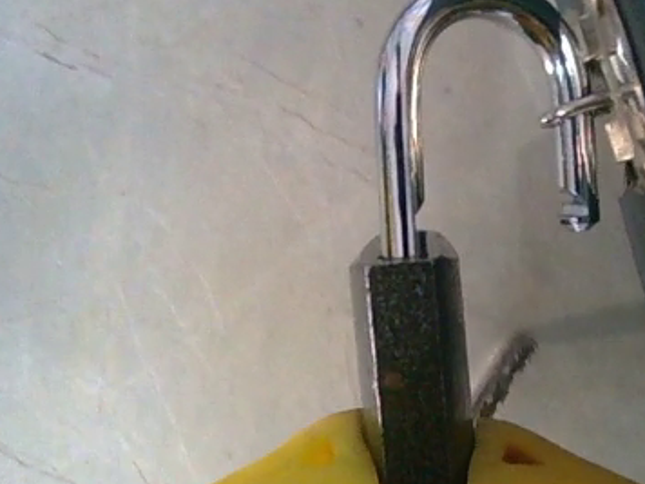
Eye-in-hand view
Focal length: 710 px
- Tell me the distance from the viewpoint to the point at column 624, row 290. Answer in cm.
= 12.1
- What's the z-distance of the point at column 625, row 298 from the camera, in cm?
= 12.1
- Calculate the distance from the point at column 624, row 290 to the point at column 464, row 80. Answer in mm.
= 47
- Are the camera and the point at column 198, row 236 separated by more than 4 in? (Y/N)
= Y
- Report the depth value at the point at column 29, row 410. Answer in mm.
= 159
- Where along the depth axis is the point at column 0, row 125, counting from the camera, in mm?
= 157
